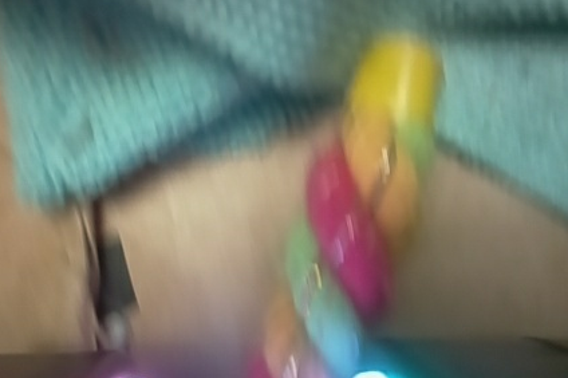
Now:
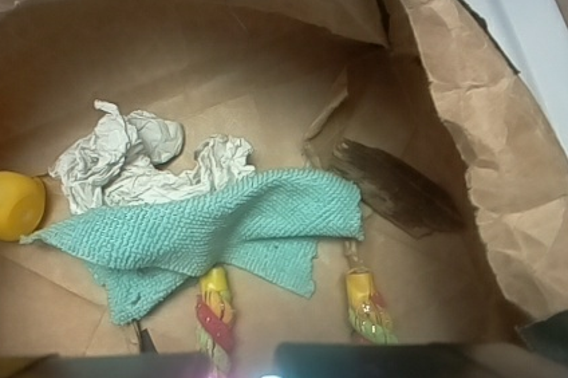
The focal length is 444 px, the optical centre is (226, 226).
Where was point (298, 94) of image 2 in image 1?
out of view
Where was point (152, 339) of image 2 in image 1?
[128, 269]
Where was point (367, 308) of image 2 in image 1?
out of view
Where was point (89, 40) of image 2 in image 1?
out of view
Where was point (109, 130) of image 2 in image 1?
out of view
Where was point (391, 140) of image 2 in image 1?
out of view
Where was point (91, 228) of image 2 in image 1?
out of view
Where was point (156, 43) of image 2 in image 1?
out of view
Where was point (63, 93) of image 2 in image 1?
out of view
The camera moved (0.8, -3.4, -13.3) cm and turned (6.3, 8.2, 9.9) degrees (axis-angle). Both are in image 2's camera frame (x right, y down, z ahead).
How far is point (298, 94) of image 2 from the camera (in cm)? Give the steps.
In image 1: out of view, so can't triangulate
Depth by eye ≈ 20.6 cm
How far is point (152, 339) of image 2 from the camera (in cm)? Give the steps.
In image 1: (128, 269)
Lens distortion: small
Without the rotation = (128, 269) rotated by (-6.3, -8.2, -9.9) degrees = (70, 345)
Shift in x = 70 − 152 = -82 px
Pixels from centre = 70 − 226 = -156 px
Depth = (focal length × move right − pixels from centre × move ahead) / shift = (444 × 0.8 − (-156) × (-13.3)) / (-82) = (355.2 − 2074.8) / (-82) = -1719.6 / (-82) = 21.0 cm
